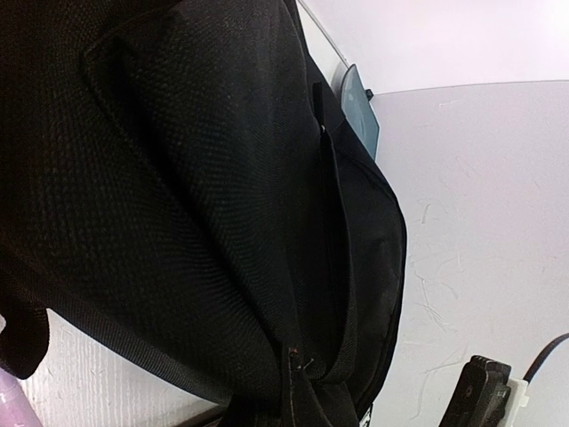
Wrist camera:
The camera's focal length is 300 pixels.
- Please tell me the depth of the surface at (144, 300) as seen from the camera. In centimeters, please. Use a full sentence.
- The surface at (144, 300) lies at roughly 6.9 cm from the camera.
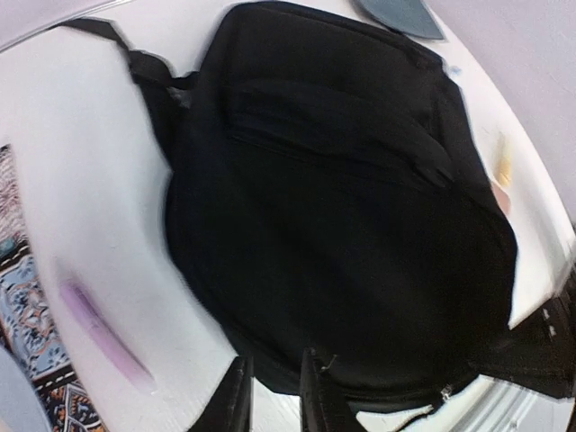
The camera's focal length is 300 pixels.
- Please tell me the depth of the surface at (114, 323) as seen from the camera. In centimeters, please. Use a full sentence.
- The surface at (114, 323) lies at roughly 22.6 cm from the camera.
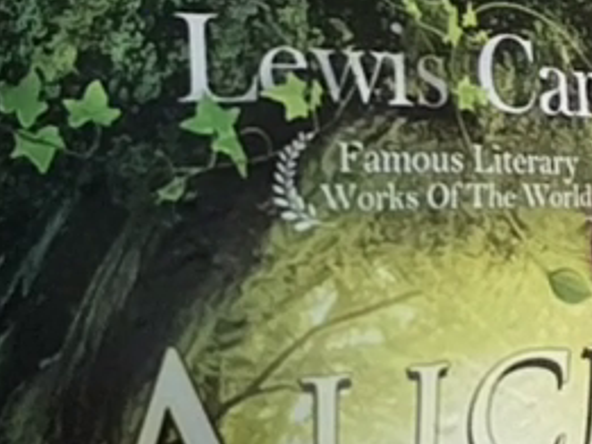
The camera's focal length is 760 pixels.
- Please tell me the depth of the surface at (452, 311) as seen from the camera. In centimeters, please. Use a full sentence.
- The surface at (452, 311) lies at roughly 10.6 cm from the camera.
